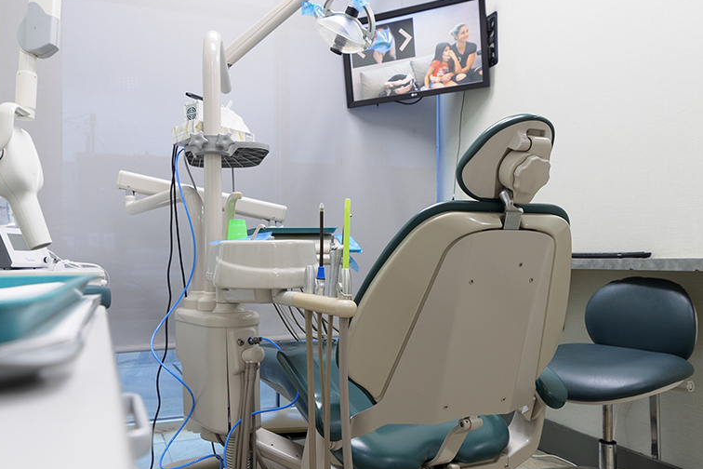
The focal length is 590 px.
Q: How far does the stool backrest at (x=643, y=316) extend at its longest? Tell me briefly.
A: 0.40 m.
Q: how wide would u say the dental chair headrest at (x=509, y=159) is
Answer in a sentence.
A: That'd be about 0.23 m.
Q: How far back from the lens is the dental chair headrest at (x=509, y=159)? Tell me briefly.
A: Maybe 1.23 m.
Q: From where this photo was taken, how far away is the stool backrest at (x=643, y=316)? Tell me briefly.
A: Somewhere near 2.08 m.
